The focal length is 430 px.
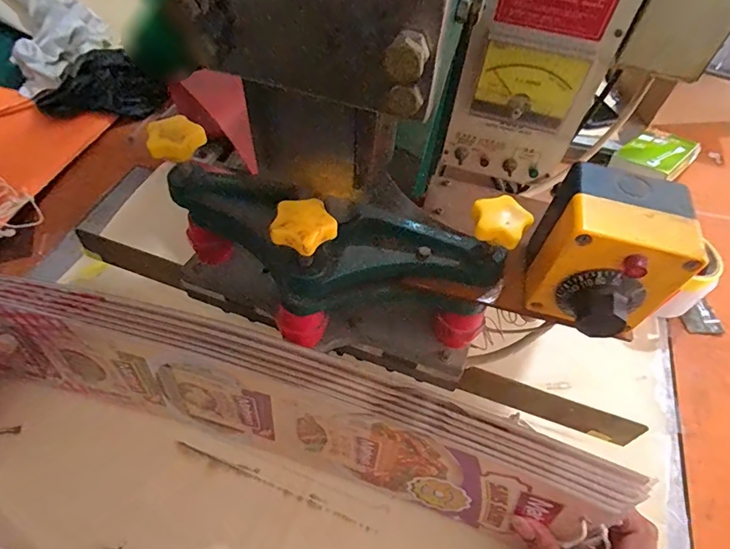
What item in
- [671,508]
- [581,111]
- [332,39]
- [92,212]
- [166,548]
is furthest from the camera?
[92,212]

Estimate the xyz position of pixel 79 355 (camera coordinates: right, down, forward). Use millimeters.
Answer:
(-252, 73, 373)

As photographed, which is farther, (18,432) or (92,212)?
(92,212)

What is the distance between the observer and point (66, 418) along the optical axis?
41.1cm

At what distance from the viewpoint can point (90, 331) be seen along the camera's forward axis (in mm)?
349

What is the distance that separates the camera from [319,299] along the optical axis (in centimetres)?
30.3

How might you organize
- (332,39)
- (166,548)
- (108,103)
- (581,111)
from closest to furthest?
(332,39) → (166,548) → (581,111) → (108,103)

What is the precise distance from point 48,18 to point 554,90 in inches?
36.33

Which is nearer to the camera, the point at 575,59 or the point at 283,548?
the point at 283,548

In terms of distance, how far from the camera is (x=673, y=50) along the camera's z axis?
1.263 ft

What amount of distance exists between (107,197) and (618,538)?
70.2 centimetres

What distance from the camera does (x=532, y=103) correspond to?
455 millimetres

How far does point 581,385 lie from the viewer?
45.7 centimetres

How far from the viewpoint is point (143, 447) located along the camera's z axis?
40.0 centimetres

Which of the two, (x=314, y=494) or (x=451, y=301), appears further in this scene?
(x=314, y=494)

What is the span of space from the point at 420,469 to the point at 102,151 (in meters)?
0.668

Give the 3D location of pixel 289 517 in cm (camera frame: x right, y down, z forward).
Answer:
(-6.7, 21.8, 36.4)

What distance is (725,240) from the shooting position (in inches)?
24.31

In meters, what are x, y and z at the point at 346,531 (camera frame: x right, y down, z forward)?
(-0.016, 0.227, 0.359)

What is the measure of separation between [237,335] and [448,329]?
0.545 ft

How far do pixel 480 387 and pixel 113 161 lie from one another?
0.629m

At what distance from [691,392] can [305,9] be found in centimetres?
53.1

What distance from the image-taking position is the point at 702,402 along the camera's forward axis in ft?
1.503
